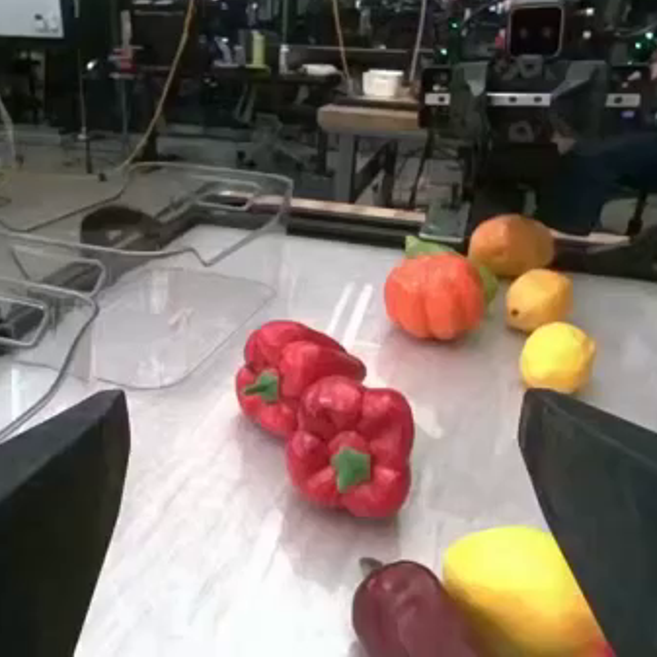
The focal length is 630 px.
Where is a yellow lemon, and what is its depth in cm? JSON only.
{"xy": [558, 353], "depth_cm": 44.0}
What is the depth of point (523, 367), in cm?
45.8
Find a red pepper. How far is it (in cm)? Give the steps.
Position in the image: (349, 445)
Edges: (338, 506), (368, 389)
Span in pixels = √((368 - 338)² + (506 - 389)²) = 121 px
Real span ≈ 6.2 cm
Distance = focal length × real span / span in pixels = 630 × 6.2 / 121 = 32.3 cm
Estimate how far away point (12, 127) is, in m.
5.134
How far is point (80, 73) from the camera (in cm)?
472.2
